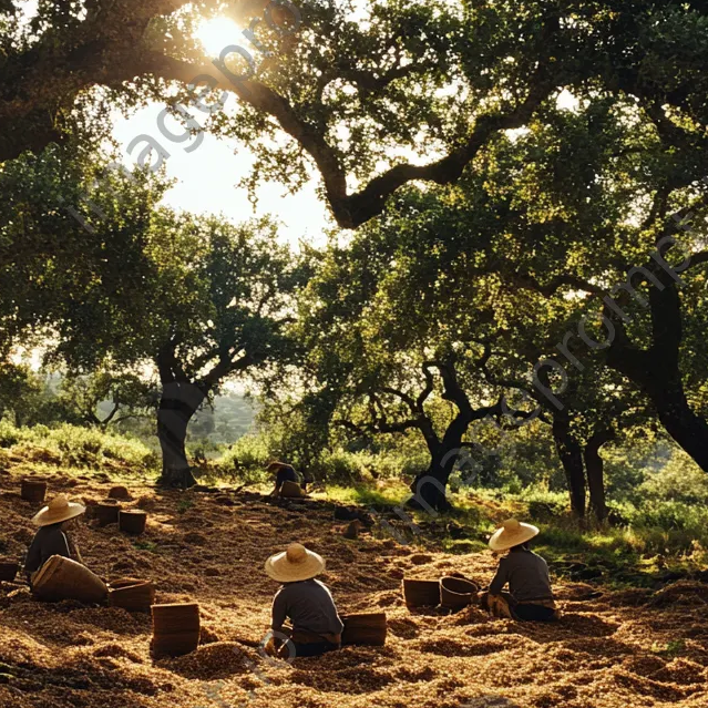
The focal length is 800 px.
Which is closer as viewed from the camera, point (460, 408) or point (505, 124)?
point (505, 124)

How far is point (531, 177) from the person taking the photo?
14.6m

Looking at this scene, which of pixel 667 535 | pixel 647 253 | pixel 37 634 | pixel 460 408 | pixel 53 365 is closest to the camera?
pixel 37 634

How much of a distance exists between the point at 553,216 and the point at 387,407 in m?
15.7

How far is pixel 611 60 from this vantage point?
40.2ft

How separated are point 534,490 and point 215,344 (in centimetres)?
1816

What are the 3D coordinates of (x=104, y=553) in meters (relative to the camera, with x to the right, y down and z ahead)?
(-4.37, 3.50, 13.78)

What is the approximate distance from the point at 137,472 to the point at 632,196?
69.8ft

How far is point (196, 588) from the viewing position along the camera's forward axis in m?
12.5

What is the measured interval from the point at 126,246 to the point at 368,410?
13.0 meters

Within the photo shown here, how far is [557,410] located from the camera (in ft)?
80.9

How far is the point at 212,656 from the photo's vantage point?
8.73m

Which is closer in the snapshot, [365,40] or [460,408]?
[365,40]

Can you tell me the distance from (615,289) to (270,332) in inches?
736

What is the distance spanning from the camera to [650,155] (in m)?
15.4

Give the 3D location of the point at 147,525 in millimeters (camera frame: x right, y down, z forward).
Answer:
(-4527, 3767, 17300)

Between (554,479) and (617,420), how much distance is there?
167 ft

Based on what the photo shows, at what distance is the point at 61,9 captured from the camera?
848 cm

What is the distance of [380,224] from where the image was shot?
942 inches

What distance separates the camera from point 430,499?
26.3m

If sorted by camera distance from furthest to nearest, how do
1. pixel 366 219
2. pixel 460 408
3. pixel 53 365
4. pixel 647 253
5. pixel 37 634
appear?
pixel 460 408, pixel 53 365, pixel 647 253, pixel 366 219, pixel 37 634

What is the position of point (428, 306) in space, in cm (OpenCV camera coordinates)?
(154, -100, 1698)

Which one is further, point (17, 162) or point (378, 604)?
point (17, 162)
